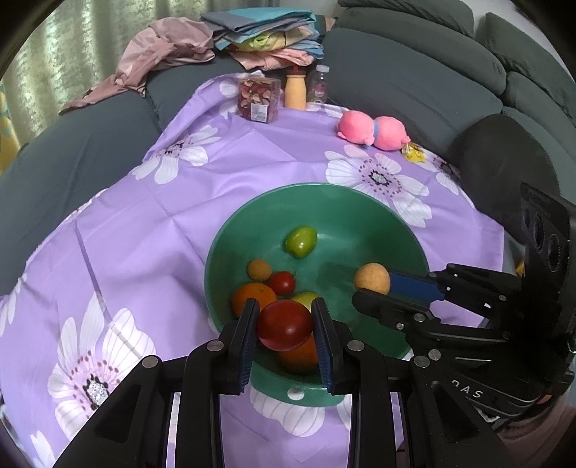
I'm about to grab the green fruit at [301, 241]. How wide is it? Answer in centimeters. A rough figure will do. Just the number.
3
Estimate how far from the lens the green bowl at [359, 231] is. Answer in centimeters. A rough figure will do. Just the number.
26
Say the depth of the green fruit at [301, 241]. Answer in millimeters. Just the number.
255
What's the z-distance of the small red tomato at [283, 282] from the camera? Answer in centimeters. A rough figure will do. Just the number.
23
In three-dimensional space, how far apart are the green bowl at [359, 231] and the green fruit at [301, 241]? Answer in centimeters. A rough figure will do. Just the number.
7
